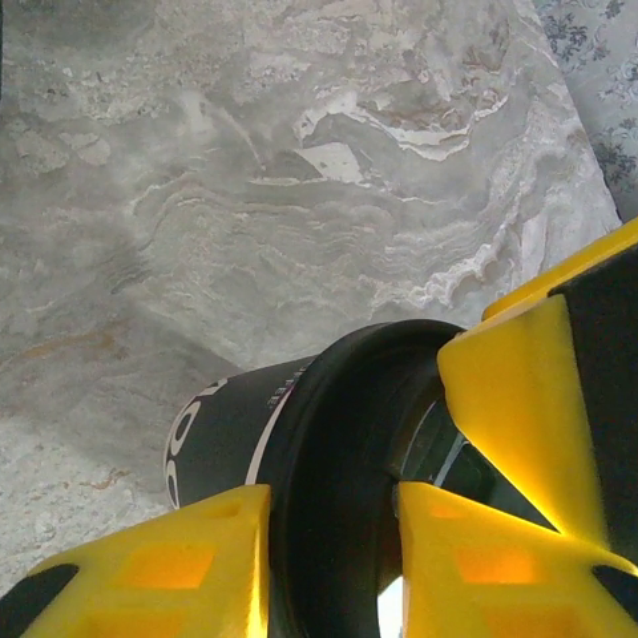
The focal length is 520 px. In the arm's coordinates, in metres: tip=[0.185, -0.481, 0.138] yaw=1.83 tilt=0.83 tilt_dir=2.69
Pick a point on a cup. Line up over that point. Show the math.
Cup: pixel (218, 439)
Spot straight below the gripper: (331, 516)
Error right in the picture ≈ 0.002 m
Error up in the picture ≈ 0.010 m
Picture right, in the arm's axes = (cos(yaw), sin(yaw)) = (cos(1.83), sin(1.83)) = (-0.256, 0.967)
Picture up, in the arm's axes = (-sin(yaw), cos(yaw)) = (-0.967, -0.256)
Move = error right * picture right + error up * picture up = 0.002 * (-0.256, 0.967) + 0.010 * (-0.967, -0.256) = (-0.010, -0.001) m
Goal = tip + move = (0.185, -0.481) + (-0.010, -0.001) = (0.175, -0.482) m
Length of the move = sqrt((-0.010)^2 + (-0.001)^2) = 0.010 m
Lined up to begin with (within 0.02 m)? 0.010 < 0.02, so yes
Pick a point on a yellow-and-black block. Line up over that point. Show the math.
Yellow-and-black block: pixel (610, 346)
Spot straight below the gripper: (331, 516)
Error right in the picture ≈ 0.007 m
Error up in the picture ≈ 0.026 m
Picture right, in the arm's axes = (cos(yaw), sin(yaw)) = (cos(1.83), sin(1.83)) = (-0.256, 0.967)
Picture up, in the arm's axes = (-sin(yaw), cos(yaw)) = (-0.967, -0.256)
Move = error right * picture right + error up * picture up = 0.007 * (-0.256, 0.967) + 0.026 * (-0.967, -0.256) = (-0.027, 0.000) m
Goal = tip + move = (0.185, -0.481) + (-0.027, 0.000) = (0.158, -0.481) m
Length of the move = sqrt((-0.027)^2 + 0.000^2) = 0.027 m
Lined up to begin with (within 0.02 m)? 0.027 >= 0.02, so no
